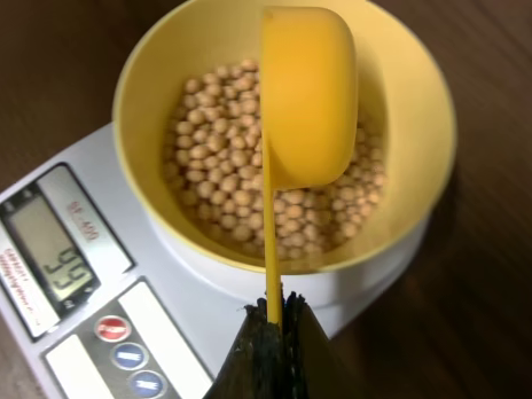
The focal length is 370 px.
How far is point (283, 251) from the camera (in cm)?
15.1
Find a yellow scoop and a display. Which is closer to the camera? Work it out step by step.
Yellow scoop: at (307, 61), depth: about 10.8 cm
Display: at (62, 265), depth: about 17.1 cm
Comparison: 10.8 < 17.1
Answer: yellow scoop
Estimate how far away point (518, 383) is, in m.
0.183
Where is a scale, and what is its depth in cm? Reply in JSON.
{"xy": [120, 307], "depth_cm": 16.5}
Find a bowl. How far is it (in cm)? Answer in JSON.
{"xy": [202, 38], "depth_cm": 15.4}
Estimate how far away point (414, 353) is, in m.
0.184
